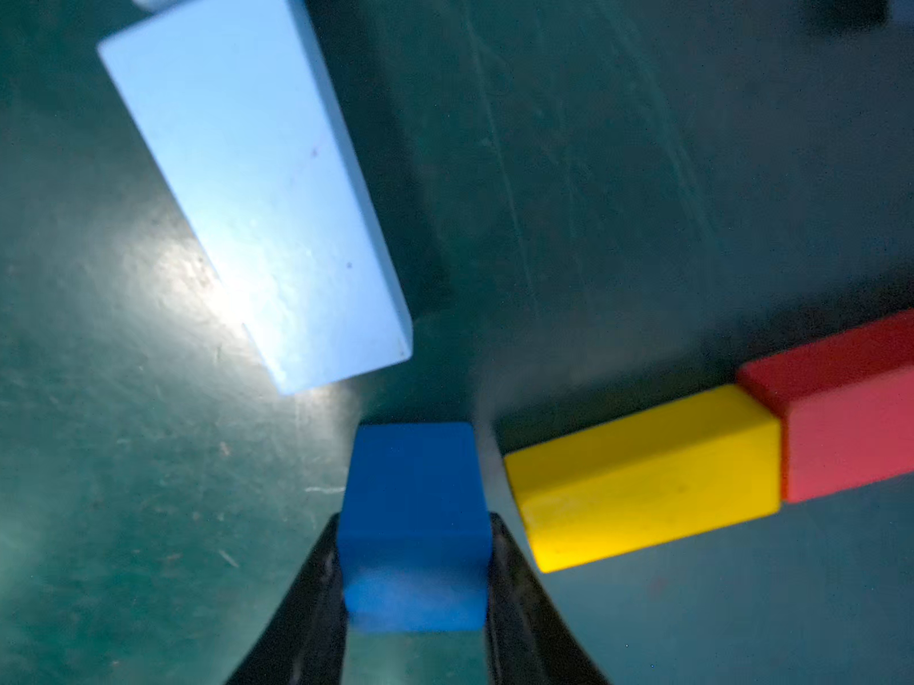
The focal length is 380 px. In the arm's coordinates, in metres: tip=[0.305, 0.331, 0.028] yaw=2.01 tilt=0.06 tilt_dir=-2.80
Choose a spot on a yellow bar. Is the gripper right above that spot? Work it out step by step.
Yellow bar: pixel (646, 474)
Where the gripper would land: (421, 556)
Error right in the image ≈ 0.050 m
Error up in the image ≈ 0.023 m
Image right, in the arm's axes = (cos(yaw), sin(yaw)) = (cos(2.01), sin(2.01)) = (-0.425, 0.905)
Image up, in the arm's axes = (-sin(yaw), cos(yaw)) = (-0.905, -0.425)
Move = error right · image right + error up · image up = 0.050 · (-0.425, 0.905) + 0.023 · (-0.905, -0.425) = (-0.042, 0.035) m
Target = tip + move = (0.305, 0.331) + (-0.042, 0.035) = (0.263, 0.366) m
Length of the move = √((-0.042)² + 0.035²) = 0.055 m
Lined up (within 0.02 m)? 0.055 ≥ 0.02, so no
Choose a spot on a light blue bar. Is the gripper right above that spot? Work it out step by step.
Light blue bar: pixel (260, 196)
Where the gripper would land: (421, 556)
Error right in the image ≈ -0.029 m
Error up in the image ≈ 0.078 m
Image right, in the arm's axes = (cos(yaw), sin(yaw)) = (cos(2.01), sin(2.01)) = (-0.425, 0.905)
Image up, in the arm's axes = (-sin(yaw), cos(yaw)) = (-0.905, -0.425)
Move = error right · image right + error up · image up = -0.029 · (-0.425, 0.905) + 0.078 · (-0.905, -0.425) = (-0.058, -0.059) m
Target = tip + move = (0.305, 0.331) + (-0.058, -0.059) = (0.247, 0.272) m
Length of the move = √((-0.058)² + (-0.059)²) = 0.083 m
Lined up (within 0.02 m)? 0.083 ≥ 0.02, so no
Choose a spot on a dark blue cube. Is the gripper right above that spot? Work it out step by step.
Dark blue cube: pixel (414, 486)
Where the gripper would land: (421, 556)
Error right in the image ≈ -0.002 m
Error up in the image ≈ 0.023 m
Image right, in the arm's axes = (cos(yaw), sin(yaw)) = (cos(2.01), sin(2.01)) = (-0.425, 0.905)
Image up, in the arm's axes = (-sin(yaw), cos(yaw)) = (-0.905, -0.425)
Move = error right · image right + error up · image up = -0.002 · (-0.425, 0.905) + 0.023 · (-0.905, -0.425) = (-0.020, -0.012) m
Target = tip + move = (0.305, 0.331) + (-0.020, -0.012) = (0.285, 0.319) m
Length of the move = √((-0.020)² + (-0.012)²) = 0.023 m
Lined up (within 0.02 m)? 0.023 ≥ 0.02, so no
